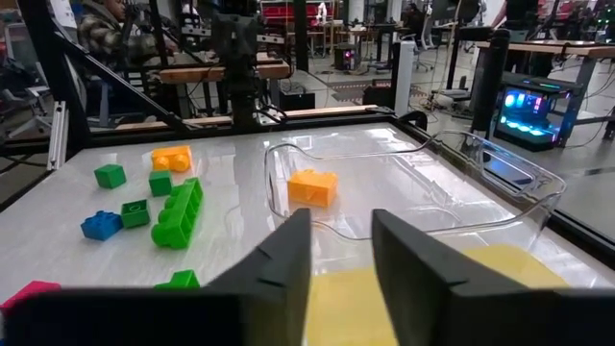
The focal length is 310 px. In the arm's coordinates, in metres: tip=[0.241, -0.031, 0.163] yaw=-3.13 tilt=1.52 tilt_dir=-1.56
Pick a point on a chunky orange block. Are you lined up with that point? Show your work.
Chunky orange block: pixel (312, 186)
Spot straight below the gripper: below the picture
Gap right in the picture ≈ -0.005 m
Gap up in the picture ≈ 0.303 m
Picture right, in the arm's axes = (cos(yaw), sin(yaw)) = (cos(-3.13), sin(-3.13)) = (-1.000, -0.012)
Picture up, in the arm's axes = (-sin(yaw), cos(yaw)) = (0.012, -1.000)
Move = gap right * picture right + gap up * picture up = -0.005 * (-1.000, -0.012) + 0.303 * (0.012, -1.000) = (0.009, -0.303) m
Goal = tip + move = (0.241, -0.031) + (0.009, -0.303) = (0.250, -0.334) m
Distance to move = sqrt(0.009^2 + (-0.303)^2) = 0.303 m
Lined up (within 0.02 m)? 0.303 >= 0.02, so no
